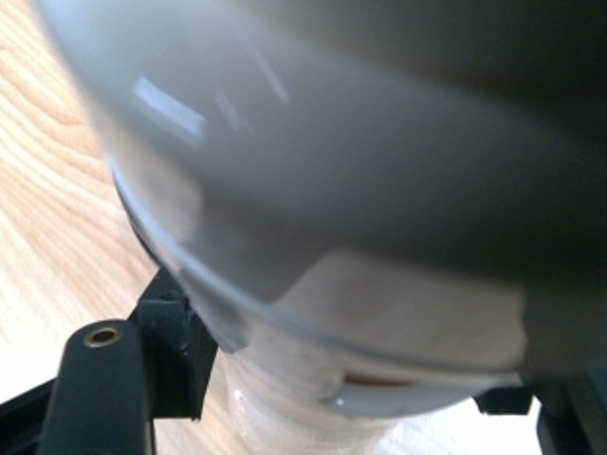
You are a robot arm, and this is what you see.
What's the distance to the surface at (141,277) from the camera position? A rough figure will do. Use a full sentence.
The surface at (141,277) lies at roughly 25 cm from the camera.

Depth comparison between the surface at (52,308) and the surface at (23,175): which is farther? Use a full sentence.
When the surface at (52,308) and the surface at (23,175) are compared by camera distance, the farther is the surface at (23,175).

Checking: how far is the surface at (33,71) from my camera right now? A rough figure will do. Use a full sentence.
The distance from the camera to the surface at (33,71) comes out to 35 cm.

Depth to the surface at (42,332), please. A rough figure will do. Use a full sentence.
From where the picture was taken, the surface at (42,332) is about 23 cm away.

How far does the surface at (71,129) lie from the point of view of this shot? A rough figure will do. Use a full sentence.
The image puts the surface at (71,129) at a depth of 31 cm.

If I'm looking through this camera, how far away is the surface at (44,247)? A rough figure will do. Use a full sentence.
The depth at the surface at (44,247) is 25 cm.

